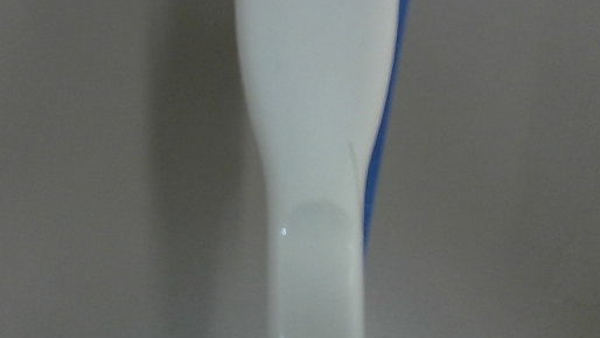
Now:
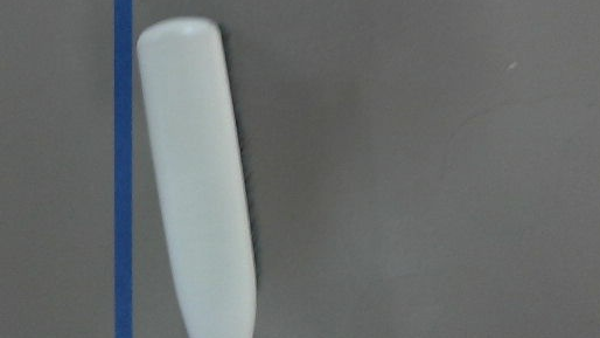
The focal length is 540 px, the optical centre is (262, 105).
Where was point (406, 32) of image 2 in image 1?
out of view
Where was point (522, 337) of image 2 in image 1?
out of view
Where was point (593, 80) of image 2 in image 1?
out of view
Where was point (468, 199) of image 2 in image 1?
out of view
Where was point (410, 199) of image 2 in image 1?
out of view
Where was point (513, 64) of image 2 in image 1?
out of view
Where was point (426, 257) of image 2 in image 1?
out of view
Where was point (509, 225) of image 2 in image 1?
out of view
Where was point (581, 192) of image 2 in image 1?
out of view
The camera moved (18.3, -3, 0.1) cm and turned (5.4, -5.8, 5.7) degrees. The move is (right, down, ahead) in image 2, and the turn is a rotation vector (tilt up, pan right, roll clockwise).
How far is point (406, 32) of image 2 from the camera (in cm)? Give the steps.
Same point in image 1: out of view, so can't triangulate
Estimated depth ~ 28.2 cm
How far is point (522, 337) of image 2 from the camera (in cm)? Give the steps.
Same point in image 1: out of view, so can't triangulate
Estimated depth ~ 29.0 cm
